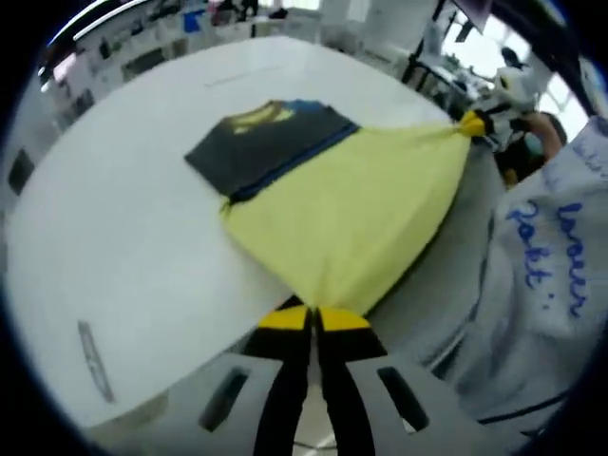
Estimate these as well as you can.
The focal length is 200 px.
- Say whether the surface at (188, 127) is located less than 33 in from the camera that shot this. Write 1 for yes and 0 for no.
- 1
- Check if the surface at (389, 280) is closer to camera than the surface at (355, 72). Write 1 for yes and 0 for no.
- 1
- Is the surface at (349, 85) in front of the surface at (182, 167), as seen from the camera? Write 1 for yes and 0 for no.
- 0
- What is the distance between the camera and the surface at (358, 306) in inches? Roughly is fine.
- 5 in
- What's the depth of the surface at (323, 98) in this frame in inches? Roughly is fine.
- 18 in
